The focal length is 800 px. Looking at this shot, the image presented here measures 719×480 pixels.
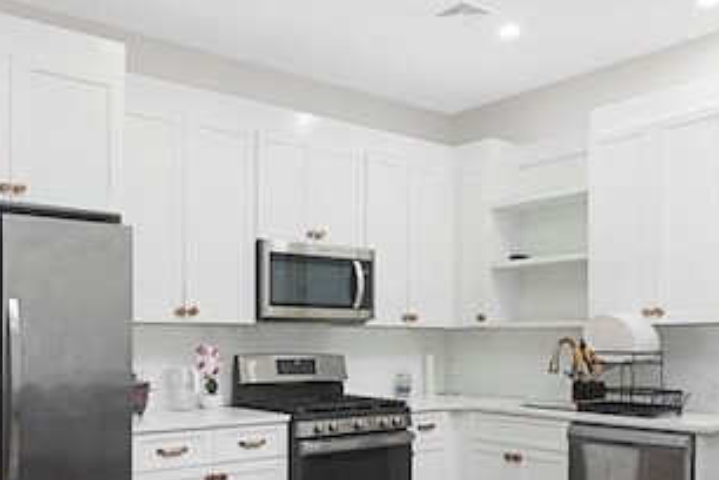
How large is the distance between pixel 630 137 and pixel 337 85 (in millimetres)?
1803

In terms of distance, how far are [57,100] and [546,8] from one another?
90.6 inches

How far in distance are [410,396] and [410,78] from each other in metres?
2.00

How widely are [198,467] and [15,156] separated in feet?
5.07

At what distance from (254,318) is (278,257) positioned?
0.35 metres

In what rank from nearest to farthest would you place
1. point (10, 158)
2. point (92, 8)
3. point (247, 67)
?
point (10, 158) < point (92, 8) < point (247, 67)

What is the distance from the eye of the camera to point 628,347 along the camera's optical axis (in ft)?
12.9

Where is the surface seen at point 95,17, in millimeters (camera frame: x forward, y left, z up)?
(3982, 1303, 1081)

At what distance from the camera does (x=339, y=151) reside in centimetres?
467

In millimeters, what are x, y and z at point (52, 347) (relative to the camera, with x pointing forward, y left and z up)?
(3044, 1198, -417)

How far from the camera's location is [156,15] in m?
3.98

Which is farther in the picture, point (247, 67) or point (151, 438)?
point (247, 67)

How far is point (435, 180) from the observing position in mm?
5193

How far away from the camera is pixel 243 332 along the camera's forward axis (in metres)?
4.47

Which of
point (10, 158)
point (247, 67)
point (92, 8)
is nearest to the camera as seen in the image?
point (10, 158)

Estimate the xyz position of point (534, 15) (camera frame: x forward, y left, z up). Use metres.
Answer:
(4.09, -0.84, 1.08)

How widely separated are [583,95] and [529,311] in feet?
4.48

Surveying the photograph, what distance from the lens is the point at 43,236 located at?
308 cm

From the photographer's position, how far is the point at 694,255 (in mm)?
4025

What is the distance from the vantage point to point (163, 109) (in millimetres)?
3949

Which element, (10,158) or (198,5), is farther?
(198,5)

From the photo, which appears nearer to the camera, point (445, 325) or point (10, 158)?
point (10, 158)

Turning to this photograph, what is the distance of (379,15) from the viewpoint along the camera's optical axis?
13.3 feet
